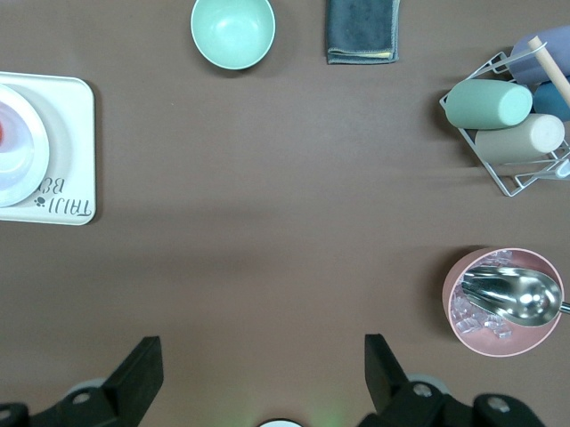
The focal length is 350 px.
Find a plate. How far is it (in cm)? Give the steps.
Location: (24, 146)
Edges: (24, 99), (24, 198)
Span in the image = 198 - 99 = 99 px
True span: about 17.9 cm
Depth = focal length * true span / span in the image = 350 * 17.9 / 99 = 63.3 cm
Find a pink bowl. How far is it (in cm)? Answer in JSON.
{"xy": [525, 338], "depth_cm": 60.4}
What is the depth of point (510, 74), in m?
0.595
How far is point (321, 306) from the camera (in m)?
0.675
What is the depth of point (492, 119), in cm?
48.8
